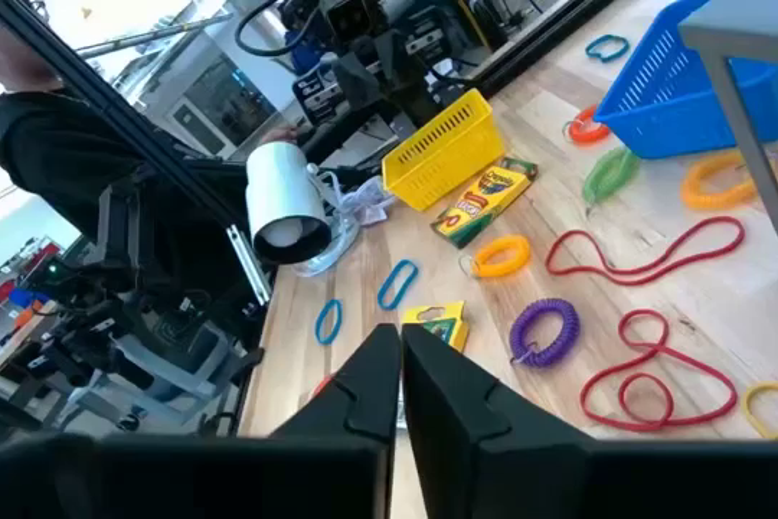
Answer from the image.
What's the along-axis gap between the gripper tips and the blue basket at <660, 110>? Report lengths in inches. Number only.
9.5
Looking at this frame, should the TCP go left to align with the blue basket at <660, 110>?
nope
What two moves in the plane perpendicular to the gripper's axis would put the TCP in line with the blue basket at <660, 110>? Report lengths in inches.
right: 7.9, then up: 1.6
